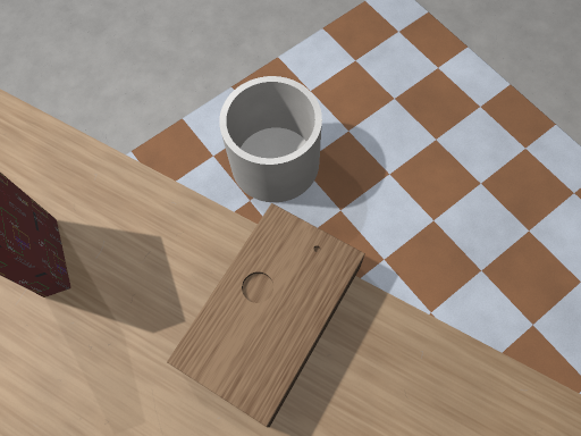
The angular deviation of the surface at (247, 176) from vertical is 0°.
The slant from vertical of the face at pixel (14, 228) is 0°.
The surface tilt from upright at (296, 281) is 90°.
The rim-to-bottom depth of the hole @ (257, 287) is 0.4 centimetres.
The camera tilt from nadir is 22°.
